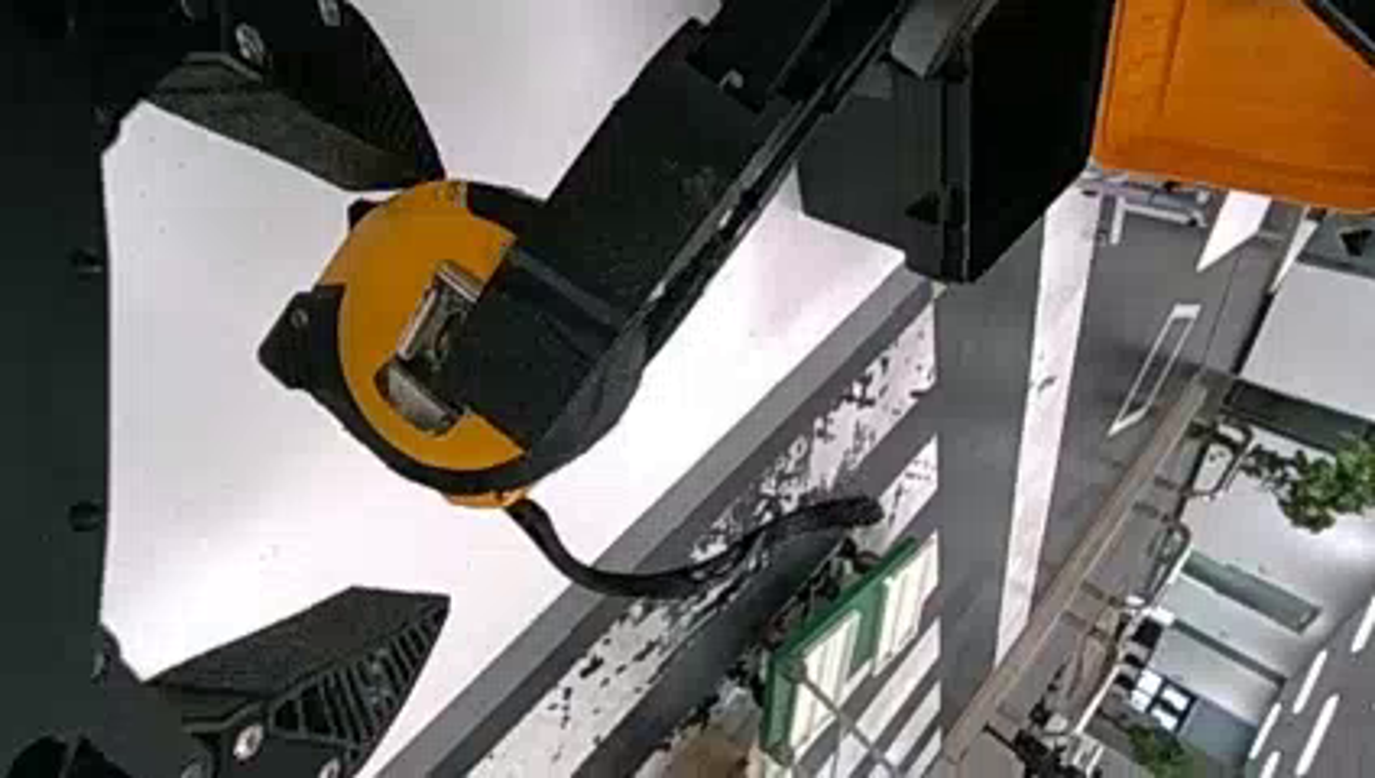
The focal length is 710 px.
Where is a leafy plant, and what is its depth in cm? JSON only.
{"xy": [1321, 487], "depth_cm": 669.6}
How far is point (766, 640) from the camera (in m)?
2.618
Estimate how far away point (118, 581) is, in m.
0.314
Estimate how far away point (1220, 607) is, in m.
10.177
